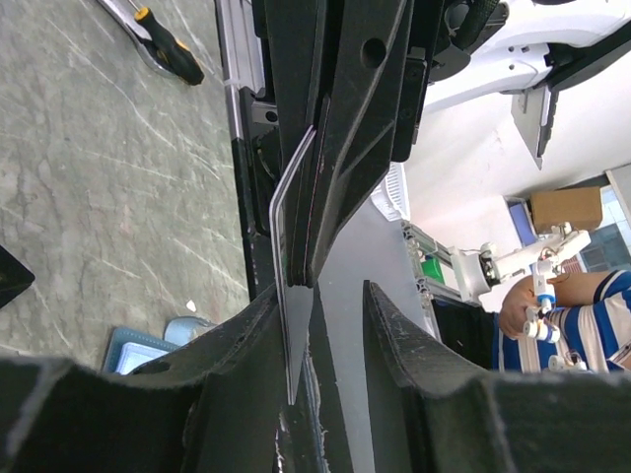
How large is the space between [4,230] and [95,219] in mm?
59

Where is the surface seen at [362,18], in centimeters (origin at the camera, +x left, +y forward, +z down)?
(-1.5, 13.7, -7.1)

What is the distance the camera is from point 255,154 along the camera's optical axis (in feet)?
1.64

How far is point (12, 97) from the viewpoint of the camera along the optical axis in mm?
295

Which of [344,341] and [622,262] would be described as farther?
[622,262]

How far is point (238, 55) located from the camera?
1.856ft

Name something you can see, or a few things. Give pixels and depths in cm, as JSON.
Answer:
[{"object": "screwdriver", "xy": [164, 44], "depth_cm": 41.6}]

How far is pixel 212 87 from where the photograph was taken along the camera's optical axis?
0.49m

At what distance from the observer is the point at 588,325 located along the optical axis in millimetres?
1073

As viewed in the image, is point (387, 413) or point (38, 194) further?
point (38, 194)

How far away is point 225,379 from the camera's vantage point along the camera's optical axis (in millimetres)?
67

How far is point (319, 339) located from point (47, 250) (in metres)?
0.30

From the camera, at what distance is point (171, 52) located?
0.42 metres

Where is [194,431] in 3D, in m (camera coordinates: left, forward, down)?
(0.015, 0.054, 0.024)

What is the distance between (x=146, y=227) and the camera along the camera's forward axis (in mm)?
347

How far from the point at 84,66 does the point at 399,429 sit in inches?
15.50

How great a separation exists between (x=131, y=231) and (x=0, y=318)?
0.356 ft

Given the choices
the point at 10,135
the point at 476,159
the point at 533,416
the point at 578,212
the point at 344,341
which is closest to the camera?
the point at 533,416
